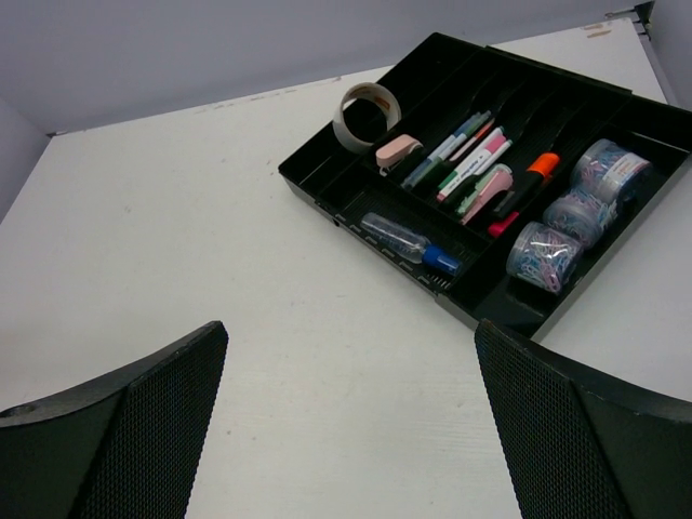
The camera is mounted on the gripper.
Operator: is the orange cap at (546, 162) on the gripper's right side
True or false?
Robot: True
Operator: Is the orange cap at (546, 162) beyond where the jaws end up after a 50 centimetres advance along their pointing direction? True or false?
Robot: False
